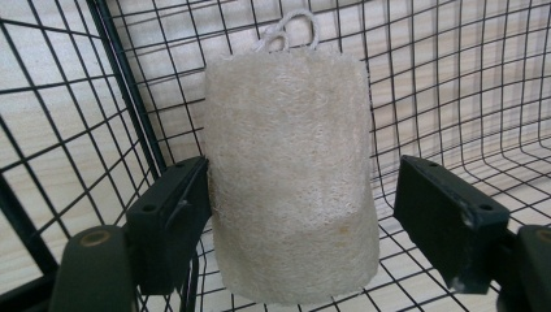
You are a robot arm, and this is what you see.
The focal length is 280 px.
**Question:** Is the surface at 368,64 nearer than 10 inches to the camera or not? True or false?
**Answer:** True.

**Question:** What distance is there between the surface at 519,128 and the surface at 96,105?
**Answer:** It's about 23.0 centimetres.

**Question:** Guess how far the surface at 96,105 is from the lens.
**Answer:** Looks like 12.2 centimetres.

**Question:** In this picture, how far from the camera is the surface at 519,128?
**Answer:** The depth is 16.9 centimetres.

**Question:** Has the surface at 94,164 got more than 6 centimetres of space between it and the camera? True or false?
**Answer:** True.

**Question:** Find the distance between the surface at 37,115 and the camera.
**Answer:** Depth: 11.9 centimetres.

